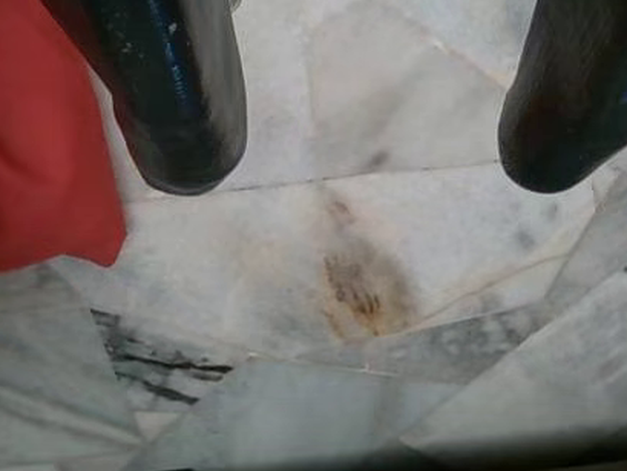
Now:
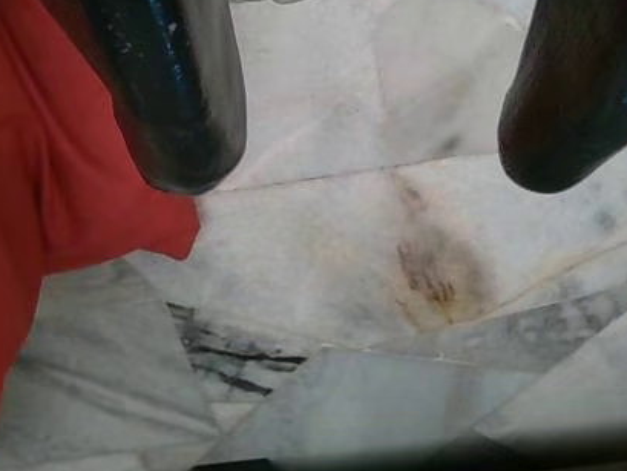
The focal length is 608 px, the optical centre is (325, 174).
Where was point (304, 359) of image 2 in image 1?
[230, 369]
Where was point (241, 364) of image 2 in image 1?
[166, 373]
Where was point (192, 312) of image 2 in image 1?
[117, 319]
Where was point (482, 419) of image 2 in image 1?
[406, 430]
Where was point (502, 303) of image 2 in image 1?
[426, 315]
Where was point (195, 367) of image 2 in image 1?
[119, 375]
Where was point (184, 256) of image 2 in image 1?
[110, 263]
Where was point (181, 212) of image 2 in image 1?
[108, 218]
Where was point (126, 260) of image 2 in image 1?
[49, 265]
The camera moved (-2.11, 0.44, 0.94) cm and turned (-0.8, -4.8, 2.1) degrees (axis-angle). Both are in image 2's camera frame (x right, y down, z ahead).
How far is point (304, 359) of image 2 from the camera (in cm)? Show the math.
Match in image 1: (230, 369)
Lens distortion: small
Without the rotation = (230, 369) rotated by (0.8, 4.8, -2.1) degrees = (289, 360)
Shift in x = 289 - 304 = -15 px
Pixels from centre = 289 - 325 = -36 px
Depth = (focal length · move right - pixels from centre · move ahead) / shift = (608 · (-2.11) - (-36) · 0.94) / (-15) = (-1282.88 - (-33.84)) / (-15) = -1249.04 / (-15) = 83.3 cm
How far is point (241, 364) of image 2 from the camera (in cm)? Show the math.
Match in image 1: (166, 373)
Lens distortion: small
Without the rotation = (166, 373) rotated by (0.8, 4.8, -2.1) degrees = (227, 365)
Shift in x = 227 - 241 = -14 px
Pixels from centre = 227 - 325 = -98 px
Depth = (focal length · move right - pixels from centre · move ahead) / shift = (608 · (-2.11) - (-98) · 0.94) / (-14) = (-1282.88 - (-92.12)) / (-14) = -1190.76 / (-14) = 85.1 cm
